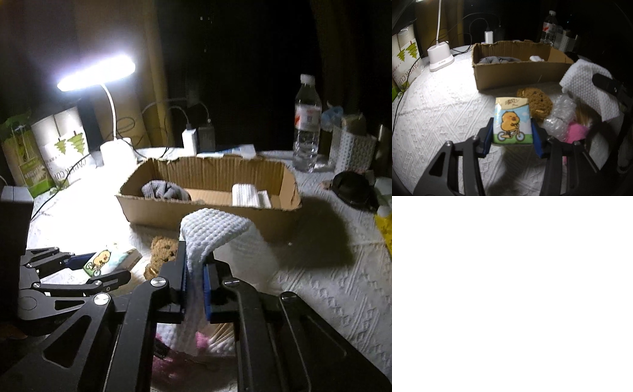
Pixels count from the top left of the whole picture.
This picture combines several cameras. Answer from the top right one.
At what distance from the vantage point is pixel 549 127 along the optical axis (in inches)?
4.95

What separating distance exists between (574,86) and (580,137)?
0.267 feet

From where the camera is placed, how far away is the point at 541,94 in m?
0.162

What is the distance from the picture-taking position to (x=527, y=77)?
19.8 centimetres

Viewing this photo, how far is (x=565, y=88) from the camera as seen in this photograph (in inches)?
4.82

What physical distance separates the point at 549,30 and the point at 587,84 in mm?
363

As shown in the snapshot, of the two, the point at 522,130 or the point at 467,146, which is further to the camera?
the point at 522,130

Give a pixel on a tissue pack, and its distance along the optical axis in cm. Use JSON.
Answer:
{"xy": [512, 120], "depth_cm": 10.2}

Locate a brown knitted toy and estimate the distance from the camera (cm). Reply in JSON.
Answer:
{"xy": [535, 101], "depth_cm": 15.2}

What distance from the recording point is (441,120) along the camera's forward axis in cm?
13.3

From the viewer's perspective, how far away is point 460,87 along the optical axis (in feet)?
0.633

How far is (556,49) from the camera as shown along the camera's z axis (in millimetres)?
259

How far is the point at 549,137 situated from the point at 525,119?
0.123 feet

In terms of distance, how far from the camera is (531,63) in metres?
0.162

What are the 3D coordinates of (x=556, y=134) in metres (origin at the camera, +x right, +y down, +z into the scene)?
(0.067, 0.056, 0.119)

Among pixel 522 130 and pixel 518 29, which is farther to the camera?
pixel 518 29

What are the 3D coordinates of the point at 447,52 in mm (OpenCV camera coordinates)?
(-243, -170, 259)

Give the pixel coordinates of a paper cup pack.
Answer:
(405, 57)

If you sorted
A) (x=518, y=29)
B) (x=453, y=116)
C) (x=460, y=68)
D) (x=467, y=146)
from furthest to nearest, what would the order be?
(x=518, y=29) > (x=460, y=68) > (x=453, y=116) > (x=467, y=146)

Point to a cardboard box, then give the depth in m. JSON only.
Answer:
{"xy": [520, 72], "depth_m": 0.177}

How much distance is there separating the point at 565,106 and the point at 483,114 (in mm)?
140
